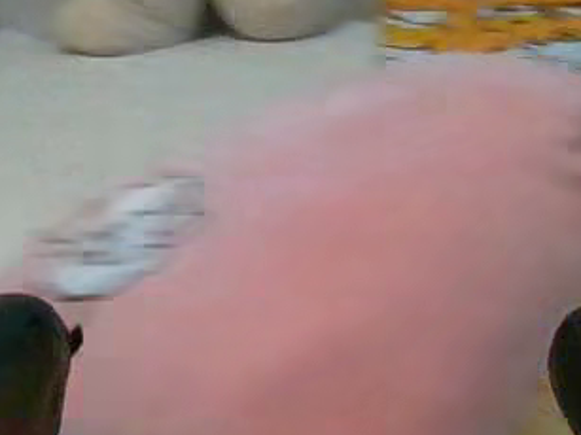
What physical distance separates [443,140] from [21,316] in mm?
268

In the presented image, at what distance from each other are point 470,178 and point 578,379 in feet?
0.726

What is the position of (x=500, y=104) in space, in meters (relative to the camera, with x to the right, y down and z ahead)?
(0.096, -0.051, 0.361)

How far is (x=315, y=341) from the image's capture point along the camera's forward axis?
25.0 centimetres

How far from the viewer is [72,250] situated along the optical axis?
0.334 metres

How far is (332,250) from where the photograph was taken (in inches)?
11.01

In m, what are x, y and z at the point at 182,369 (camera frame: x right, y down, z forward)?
(-0.036, 0.051, 0.253)

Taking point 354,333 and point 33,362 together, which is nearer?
point 33,362

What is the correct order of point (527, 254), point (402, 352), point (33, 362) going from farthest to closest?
point (527, 254) > point (402, 352) > point (33, 362)

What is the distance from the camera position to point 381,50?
113.4cm

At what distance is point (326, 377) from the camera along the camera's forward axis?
24.2cm

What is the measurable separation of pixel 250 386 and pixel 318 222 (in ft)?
0.251

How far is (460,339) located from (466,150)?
0.097 m

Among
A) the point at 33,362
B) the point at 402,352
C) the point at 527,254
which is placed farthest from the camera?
the point at 527,254

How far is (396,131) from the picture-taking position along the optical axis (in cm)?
34.4

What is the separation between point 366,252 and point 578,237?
103 mm

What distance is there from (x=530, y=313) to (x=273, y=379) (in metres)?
0.108

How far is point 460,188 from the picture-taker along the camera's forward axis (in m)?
0.310

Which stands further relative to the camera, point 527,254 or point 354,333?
point 527,254

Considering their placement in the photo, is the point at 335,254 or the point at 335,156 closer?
the point at 335,254

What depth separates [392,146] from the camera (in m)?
0.333

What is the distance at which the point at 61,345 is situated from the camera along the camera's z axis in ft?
0.324

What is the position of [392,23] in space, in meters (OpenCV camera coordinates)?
(0.161, -0.307, 1.250)
